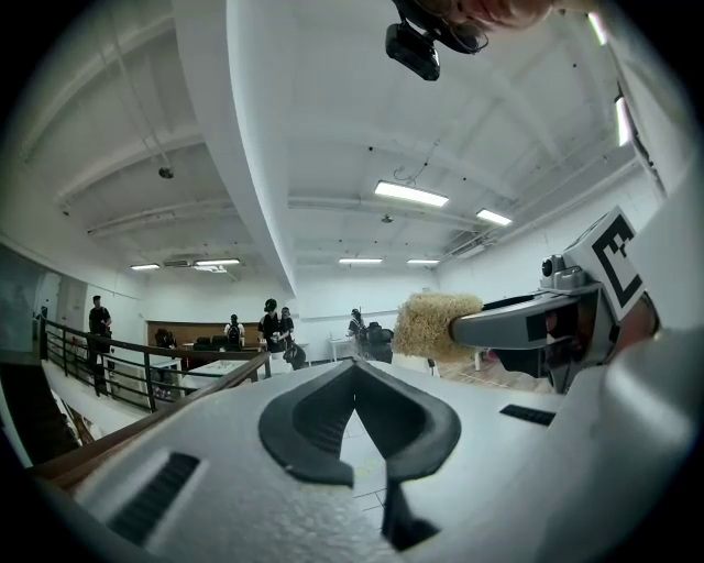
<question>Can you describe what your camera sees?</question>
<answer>My dark gripper jaws are in front, another gripper to the right holds a tan, fuzzy scrubber, and several people stand beyond a railing in a big white room.</answer>
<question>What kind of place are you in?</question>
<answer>I'm in a large indoor room with white walls, a high white ceiling and bright strip lights.</answer>
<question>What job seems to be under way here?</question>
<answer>A second gripper is holding a tan, fuzzy scrubber, perhaps to clean something or pass it over.</answer>
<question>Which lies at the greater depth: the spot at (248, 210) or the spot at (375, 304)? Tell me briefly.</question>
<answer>the spot at (375, 304)</answer>
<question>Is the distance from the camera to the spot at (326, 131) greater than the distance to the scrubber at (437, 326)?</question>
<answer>yep</answer>
